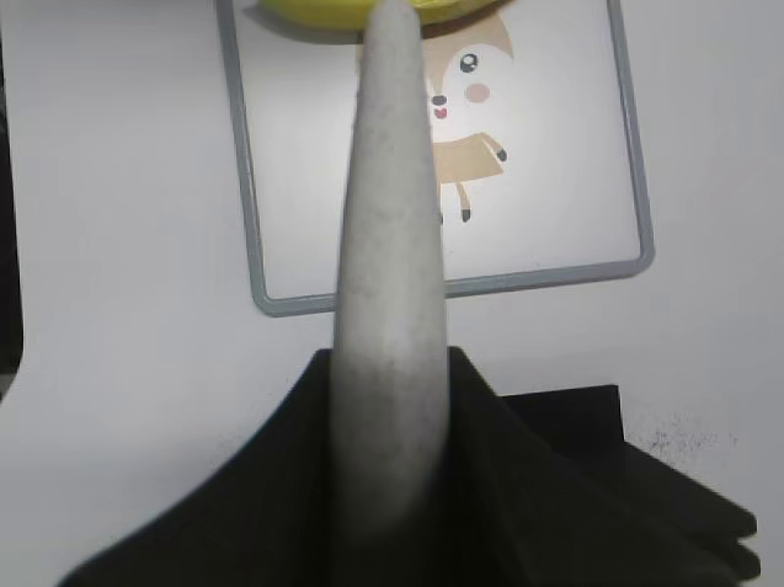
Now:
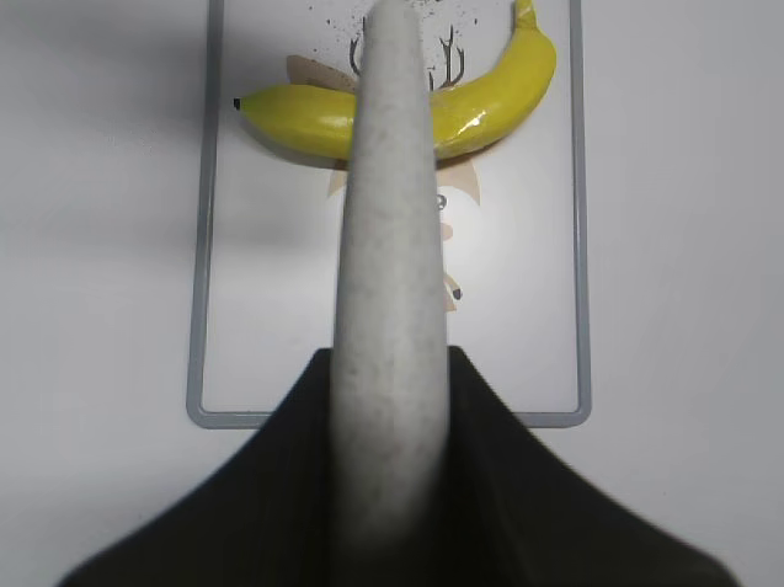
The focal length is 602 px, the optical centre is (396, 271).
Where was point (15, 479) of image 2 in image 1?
[104, 384]
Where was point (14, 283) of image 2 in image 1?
[68, 202]
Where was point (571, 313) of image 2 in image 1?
[622, 157]
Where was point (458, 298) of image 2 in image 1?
[503, 160]
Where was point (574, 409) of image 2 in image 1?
[636, 256]
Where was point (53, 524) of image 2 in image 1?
[147, 421]
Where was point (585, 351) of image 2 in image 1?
[640, 195]
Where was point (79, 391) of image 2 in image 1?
[148, 297]
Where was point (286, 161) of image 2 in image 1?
[307, 42]
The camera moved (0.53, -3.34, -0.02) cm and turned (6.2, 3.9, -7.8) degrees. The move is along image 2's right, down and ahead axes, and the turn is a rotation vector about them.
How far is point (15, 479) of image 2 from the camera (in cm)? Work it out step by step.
Same point in image 1: (104, 384)
Lens distortion: small
Corrected for the turn = (104, 384) rotated by (-6.2, -3.9, 7.8) degrees = (26, 412)
Parallax in y = 412 - 479 = -67 px
Pixels from centre = 412 - 271 = 141 px
Depth = (focal length * move down - pixels from centre * move ahead) / parallax = (602 * (-3.34) - 141 * (-0.02)) / (-67) = (-2010.68 - (-2.82)) / (-67) = -2007.86 / (-67) = 30.0 cm
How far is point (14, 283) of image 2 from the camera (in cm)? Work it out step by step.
Same point in image 1: (68, 202)
Lens distortion: small
Corrected for the turn = (68, 202) rotated by (-6.2, -3.9, 7.8) degrees = (25, 218)
Parallax in y = 218 - 283 = -65 px
Pixels from centre = 218 - 271 = -53 px
Depth = (focal length * move down - pixels from centre * move ahead) / parallax = (602 * (-3.34) - (-53) * (-0.02)) / (-65) = (-2010.68 - 1.06) / (-65) = -2011.74 / (-65) = 30.9 cm
